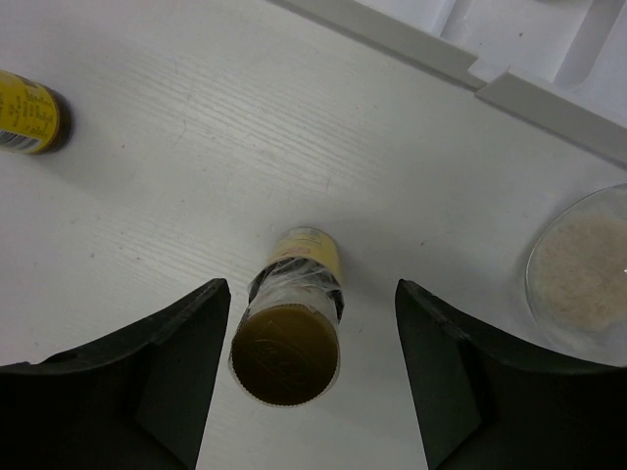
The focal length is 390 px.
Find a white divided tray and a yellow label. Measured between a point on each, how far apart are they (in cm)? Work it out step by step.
White divided tray: pixel (545, 59), depth ~ 23.0 cm
Yellow label: pixel (29, 112), depth ~ 20.8 cm
Offset across the image ~ 29.7 cm
Depth offset = 23.0 - 20.8 = 2.2 cm
Total distance = sqrt(offset across the image**2 + depth offset**2) = sqrt(29.7**2 + 2.2**2) = 29.8 cm
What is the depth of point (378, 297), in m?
0.250
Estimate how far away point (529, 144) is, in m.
0.238
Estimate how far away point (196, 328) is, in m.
0.111
